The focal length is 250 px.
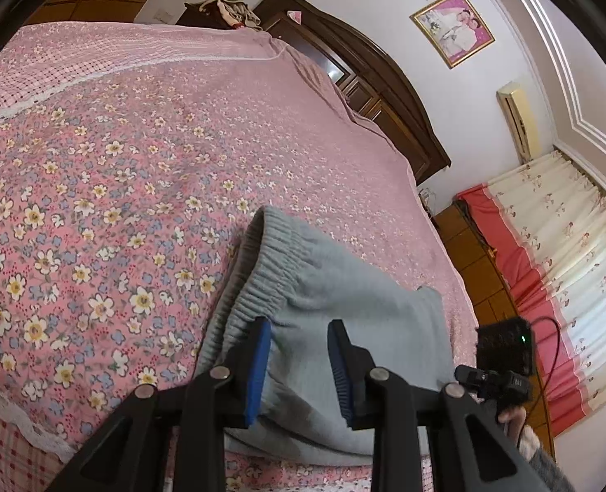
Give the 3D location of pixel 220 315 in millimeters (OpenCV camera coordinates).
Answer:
(-40, 33, 114)

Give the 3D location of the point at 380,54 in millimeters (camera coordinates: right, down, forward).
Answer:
(550, -1348, 1351)

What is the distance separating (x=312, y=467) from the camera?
0.10m

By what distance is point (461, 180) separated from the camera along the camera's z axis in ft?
6.56

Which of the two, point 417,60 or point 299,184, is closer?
point 299,184

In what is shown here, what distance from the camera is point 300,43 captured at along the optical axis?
1.28 metres

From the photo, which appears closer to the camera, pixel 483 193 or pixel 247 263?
pixel 247 263

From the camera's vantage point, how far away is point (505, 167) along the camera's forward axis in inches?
72.68

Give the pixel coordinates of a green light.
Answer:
[524, 339]

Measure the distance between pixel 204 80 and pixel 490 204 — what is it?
2456 millimetres

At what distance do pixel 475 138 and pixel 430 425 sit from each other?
96.13 inches

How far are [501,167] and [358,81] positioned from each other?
1.65m

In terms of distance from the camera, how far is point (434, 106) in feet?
5.23

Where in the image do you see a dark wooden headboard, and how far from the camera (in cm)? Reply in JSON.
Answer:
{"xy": [381, 87], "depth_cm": 150.5}

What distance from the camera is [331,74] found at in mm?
1429

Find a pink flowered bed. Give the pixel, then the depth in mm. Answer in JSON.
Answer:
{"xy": [141, 164], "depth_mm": 128}

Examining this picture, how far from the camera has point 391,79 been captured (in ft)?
4.80

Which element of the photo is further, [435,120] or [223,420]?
[435,120]

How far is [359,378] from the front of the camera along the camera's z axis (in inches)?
2.91

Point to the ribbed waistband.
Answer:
(265, 259)

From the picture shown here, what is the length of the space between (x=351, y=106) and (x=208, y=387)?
184.3 cm
